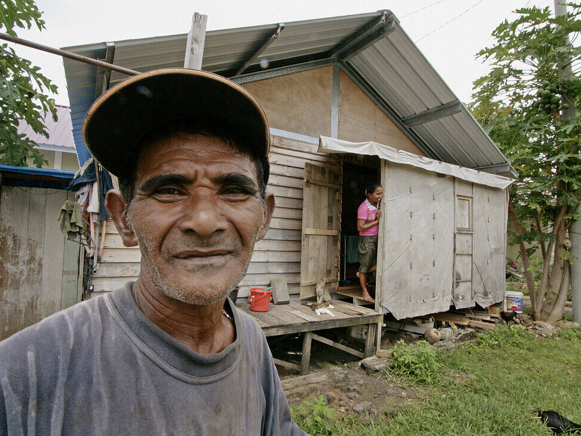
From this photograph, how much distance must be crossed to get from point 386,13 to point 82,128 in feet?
19.6

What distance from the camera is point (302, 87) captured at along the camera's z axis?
6404 mm

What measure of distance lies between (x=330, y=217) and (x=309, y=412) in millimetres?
3569

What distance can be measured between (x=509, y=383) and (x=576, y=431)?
3.91ft

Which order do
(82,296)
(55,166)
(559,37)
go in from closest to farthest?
(82,296) → (559,37) → (55,166)

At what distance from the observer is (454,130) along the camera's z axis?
24.8ft

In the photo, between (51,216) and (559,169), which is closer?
(51,216)

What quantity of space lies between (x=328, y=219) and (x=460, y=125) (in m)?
3.74

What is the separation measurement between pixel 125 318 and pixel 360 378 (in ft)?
16.0

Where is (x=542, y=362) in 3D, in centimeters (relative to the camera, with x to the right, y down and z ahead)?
(456, 261, 597)

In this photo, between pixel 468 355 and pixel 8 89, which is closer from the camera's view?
pixel 8 89

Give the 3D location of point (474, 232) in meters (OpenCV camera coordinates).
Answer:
(4.34, 0.34, 7.79)

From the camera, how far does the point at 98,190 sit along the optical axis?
4713mm

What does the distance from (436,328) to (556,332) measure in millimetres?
3370

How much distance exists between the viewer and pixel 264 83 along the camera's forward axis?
5905 millimetres

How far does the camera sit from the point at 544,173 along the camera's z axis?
864 centimetres

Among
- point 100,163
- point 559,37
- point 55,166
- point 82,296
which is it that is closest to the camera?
point 100,163

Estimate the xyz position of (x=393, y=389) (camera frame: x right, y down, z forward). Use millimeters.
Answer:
(1465, 2436, 4726)

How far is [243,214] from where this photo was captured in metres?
1.14

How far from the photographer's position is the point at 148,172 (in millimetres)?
1075

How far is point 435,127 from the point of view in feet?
25.2

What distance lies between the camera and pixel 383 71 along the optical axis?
6837mm
